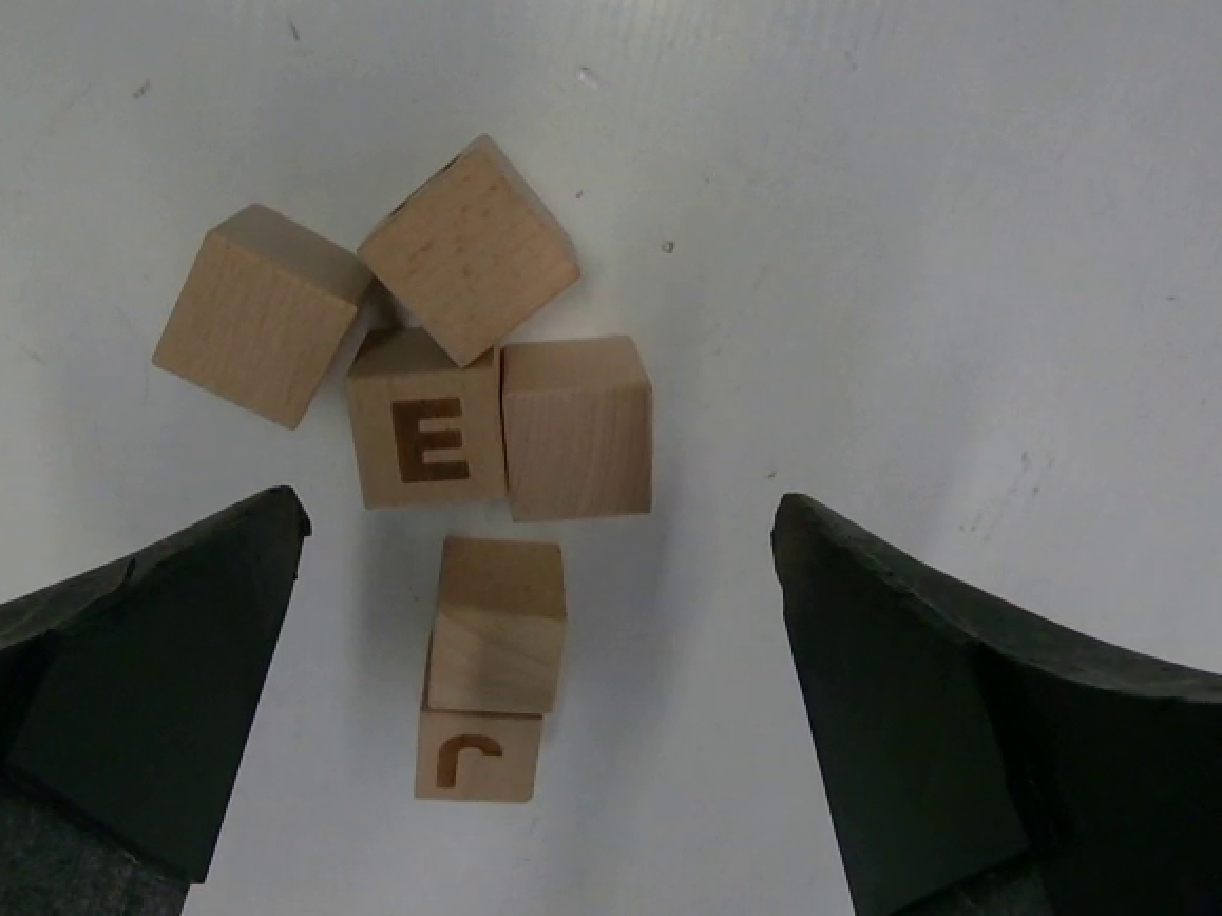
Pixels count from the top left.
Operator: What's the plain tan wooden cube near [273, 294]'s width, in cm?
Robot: 2.9 centimetres
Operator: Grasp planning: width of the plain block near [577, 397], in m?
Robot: I'd estimate 0.029 metres.
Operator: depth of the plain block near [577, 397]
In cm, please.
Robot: Maybe 16.4 centimetres.
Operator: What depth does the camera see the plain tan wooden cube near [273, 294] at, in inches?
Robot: It's about 6.0 inches away.
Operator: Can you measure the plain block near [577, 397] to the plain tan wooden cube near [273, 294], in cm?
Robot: 6.0 centimetres or so.
